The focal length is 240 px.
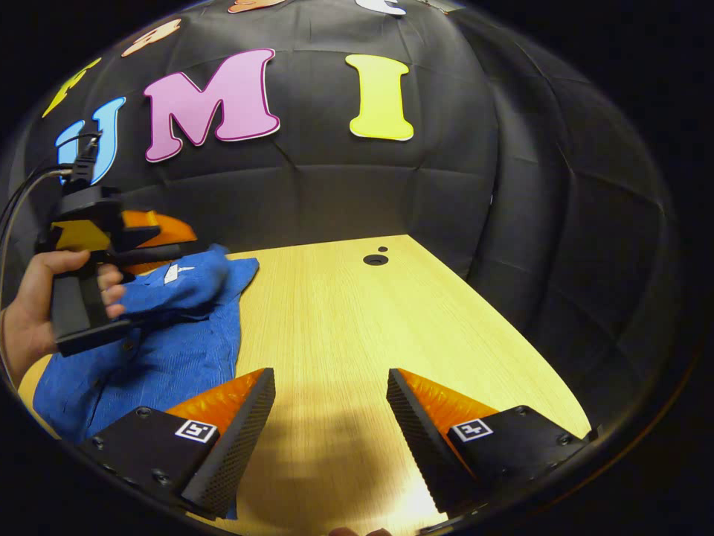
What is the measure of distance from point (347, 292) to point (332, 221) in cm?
27.1

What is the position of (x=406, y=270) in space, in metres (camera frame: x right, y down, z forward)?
(0.097, 0.005, 0.459)

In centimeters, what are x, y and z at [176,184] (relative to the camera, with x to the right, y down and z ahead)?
(-42.1, -23.4, 41.5)

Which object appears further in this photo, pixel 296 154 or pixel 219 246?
pixel 219 246

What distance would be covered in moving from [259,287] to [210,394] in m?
0.335

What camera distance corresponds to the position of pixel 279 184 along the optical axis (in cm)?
49.6

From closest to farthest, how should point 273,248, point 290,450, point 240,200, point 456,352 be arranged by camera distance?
point 290,450, point 456,352, point 240,200, point 273,248

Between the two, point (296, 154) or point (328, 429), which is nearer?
point (328, 429)

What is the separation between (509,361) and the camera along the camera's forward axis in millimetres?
228

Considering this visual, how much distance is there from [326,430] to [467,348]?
19.5 cm

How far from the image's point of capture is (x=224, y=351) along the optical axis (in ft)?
0.795

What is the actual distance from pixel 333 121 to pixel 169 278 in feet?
1.794

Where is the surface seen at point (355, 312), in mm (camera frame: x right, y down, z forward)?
(-2, 72, 339)

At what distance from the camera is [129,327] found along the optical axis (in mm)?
234

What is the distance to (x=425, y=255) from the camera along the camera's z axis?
1.724 ft

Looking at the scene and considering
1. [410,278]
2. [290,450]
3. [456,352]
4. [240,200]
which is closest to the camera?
[290,450]

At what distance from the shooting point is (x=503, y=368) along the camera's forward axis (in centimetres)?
22.0

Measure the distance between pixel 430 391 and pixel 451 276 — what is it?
0.355m

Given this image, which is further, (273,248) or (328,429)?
(273,248)

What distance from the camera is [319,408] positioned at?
0.627ft

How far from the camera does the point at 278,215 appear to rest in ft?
1.779

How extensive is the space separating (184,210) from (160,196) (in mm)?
83

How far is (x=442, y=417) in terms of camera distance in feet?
0.268
